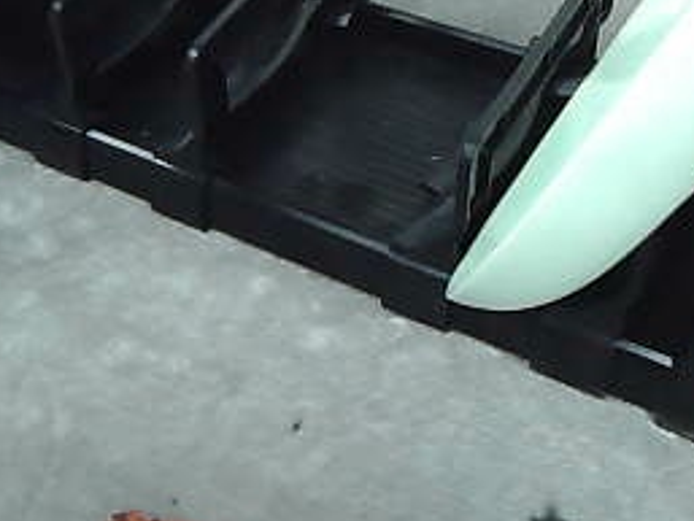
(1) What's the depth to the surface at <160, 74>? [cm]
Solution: Around 45.5 cm.
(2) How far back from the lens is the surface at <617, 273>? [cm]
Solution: Around 34.0 cm.
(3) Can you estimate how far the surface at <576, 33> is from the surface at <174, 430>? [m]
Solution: Around 0.176 m.
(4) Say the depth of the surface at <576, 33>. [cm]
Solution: Around 39.0 cm.
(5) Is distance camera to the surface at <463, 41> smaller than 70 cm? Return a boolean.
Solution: True
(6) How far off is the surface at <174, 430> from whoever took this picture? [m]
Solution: Around 0.370 m.
